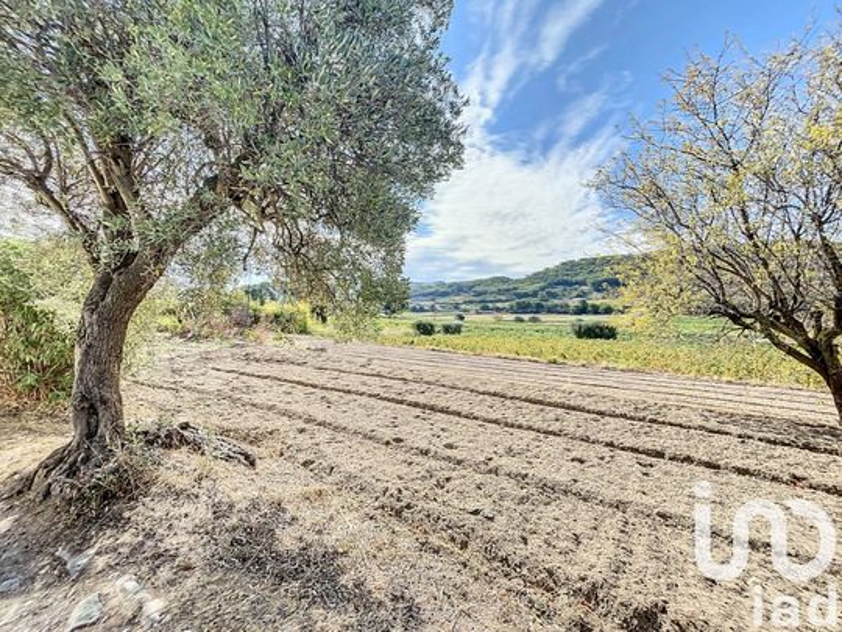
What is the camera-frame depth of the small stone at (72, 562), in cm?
358.0
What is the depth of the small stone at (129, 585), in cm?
324.8
